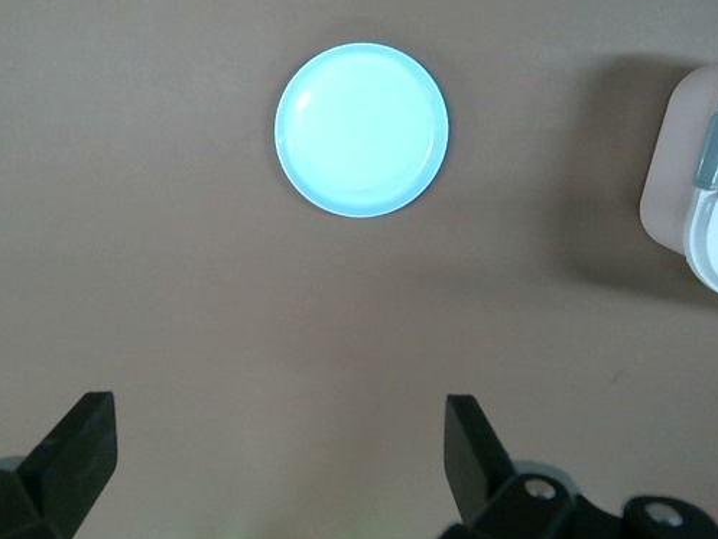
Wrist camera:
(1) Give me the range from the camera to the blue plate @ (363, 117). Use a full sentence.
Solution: From the lens, the blue plate @ (363, 117) is about 61.2 cm away.
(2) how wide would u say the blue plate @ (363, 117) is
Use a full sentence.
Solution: The blue plate @ (363, 117) is approximately 18.5 cm in width.
